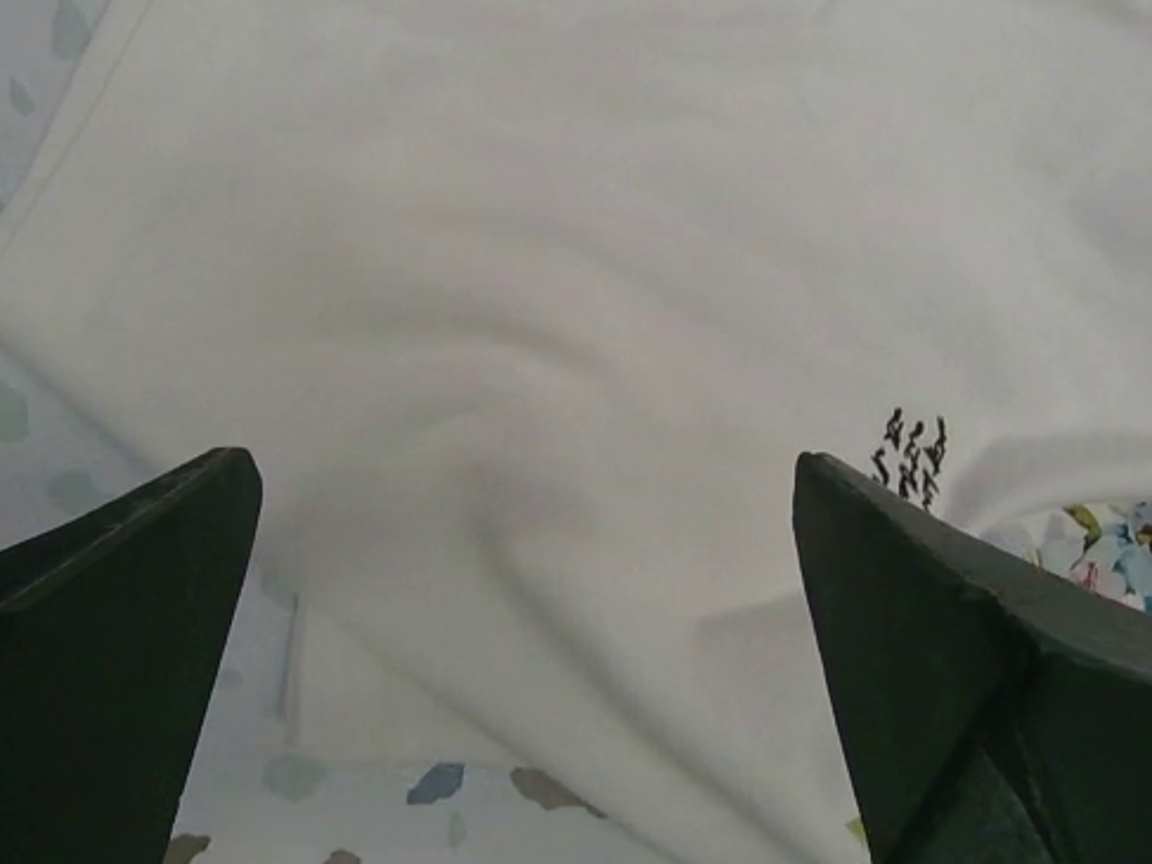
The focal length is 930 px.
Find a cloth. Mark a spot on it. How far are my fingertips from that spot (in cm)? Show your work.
Where the fingertips would meet: at (522, 472), depth ~ 14.8 cm
Cloth: at (566, 133), depth ~ 25.2 cm
Forward = object depth - fingertip depth = 25.2 - 14.8 = 10.4 cm
Right of the fingertips ~ 0.6 cm
Down from the fingertips ~ -7.5 cm
Total distance = sqrt(forward**2 + right**2 + down**2) = sqrt(10.4**2 + 0.6**2 + (-7.5)**2) = 12.8 cm
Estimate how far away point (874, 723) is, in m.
0.110
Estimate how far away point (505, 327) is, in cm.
24.2
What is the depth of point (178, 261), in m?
0.218
